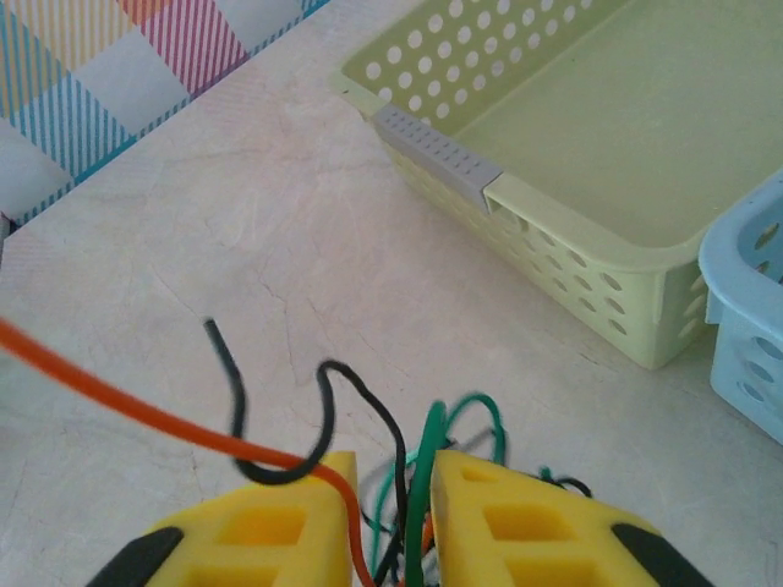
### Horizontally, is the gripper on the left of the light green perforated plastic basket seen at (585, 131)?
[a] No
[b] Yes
[b]

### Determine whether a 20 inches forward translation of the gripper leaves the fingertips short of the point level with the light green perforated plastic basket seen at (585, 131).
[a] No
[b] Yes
[a]

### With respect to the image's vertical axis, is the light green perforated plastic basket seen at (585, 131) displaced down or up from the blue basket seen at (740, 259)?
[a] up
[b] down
[a]

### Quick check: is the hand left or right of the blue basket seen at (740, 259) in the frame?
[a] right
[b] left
[b]

